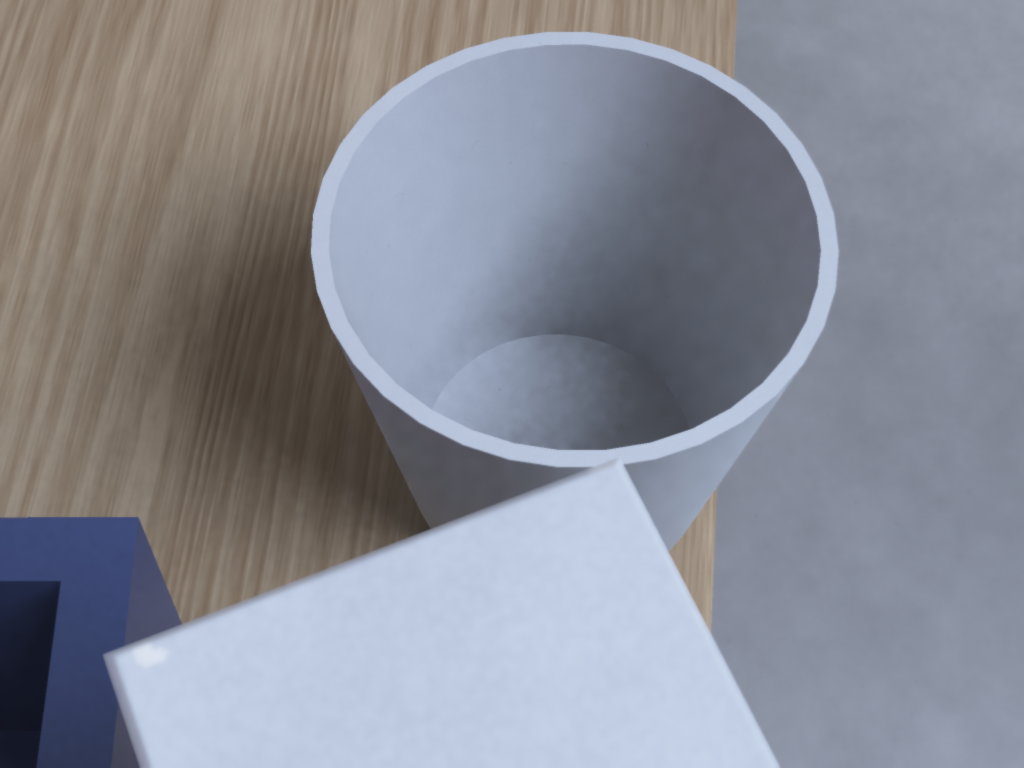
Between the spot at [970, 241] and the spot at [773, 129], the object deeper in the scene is the spot at [970, 241].
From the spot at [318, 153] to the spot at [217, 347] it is 0.056m.
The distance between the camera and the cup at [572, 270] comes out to 0.358m.
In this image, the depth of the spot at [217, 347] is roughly 0.375m.
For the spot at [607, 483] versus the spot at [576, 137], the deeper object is the spot at [576, 137].
